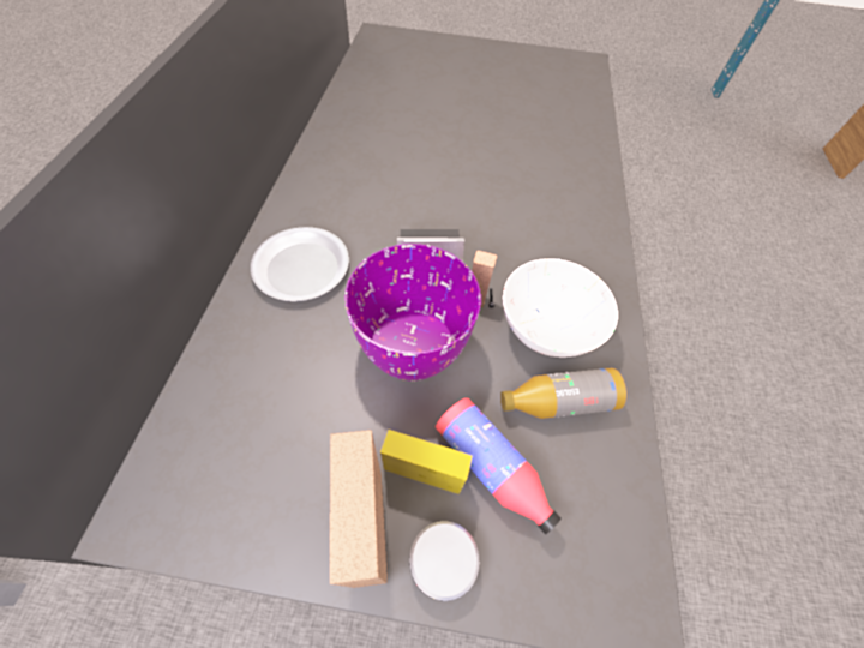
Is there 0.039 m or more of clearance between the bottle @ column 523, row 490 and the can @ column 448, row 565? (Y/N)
Y

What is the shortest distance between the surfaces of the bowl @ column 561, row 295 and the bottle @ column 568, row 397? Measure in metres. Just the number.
0.024

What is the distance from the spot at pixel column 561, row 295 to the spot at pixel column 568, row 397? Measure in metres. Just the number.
0.216

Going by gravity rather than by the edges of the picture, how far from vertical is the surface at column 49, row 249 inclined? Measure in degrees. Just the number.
0

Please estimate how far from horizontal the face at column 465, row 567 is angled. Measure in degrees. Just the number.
0

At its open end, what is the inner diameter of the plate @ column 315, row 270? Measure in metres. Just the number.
0.164

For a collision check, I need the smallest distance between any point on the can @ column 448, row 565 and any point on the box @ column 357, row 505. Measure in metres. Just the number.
0.030

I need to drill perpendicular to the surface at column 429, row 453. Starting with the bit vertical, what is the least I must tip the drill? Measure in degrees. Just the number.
0

